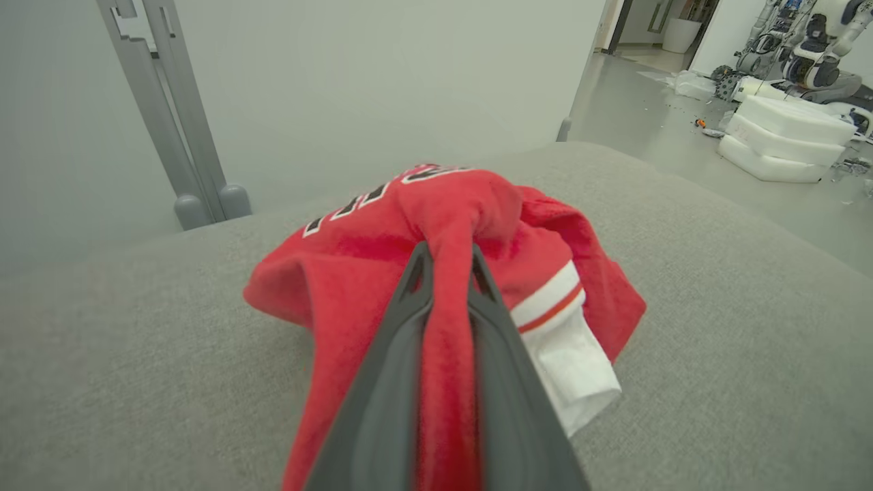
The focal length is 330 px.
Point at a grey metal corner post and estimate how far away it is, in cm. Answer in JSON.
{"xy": [140, 21], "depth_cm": 38.5}
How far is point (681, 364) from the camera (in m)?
0.221
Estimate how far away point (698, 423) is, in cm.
19.1
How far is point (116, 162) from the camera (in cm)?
44.2
